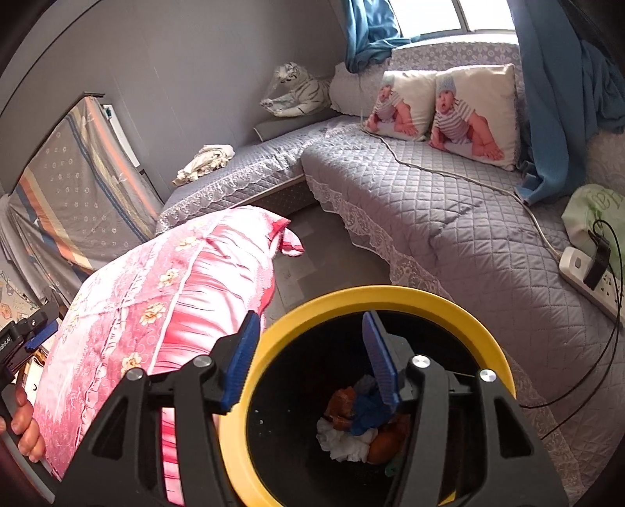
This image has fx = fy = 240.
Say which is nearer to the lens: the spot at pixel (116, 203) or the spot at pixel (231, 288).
spot at pixel (231, 288)

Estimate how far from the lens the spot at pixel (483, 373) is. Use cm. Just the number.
6.2

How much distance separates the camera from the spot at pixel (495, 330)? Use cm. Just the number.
32.1

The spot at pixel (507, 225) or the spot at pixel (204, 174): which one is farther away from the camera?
spot at pixel (204, 174)

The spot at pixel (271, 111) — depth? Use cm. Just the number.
168.6

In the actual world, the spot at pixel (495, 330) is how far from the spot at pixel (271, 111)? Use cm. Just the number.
199.1

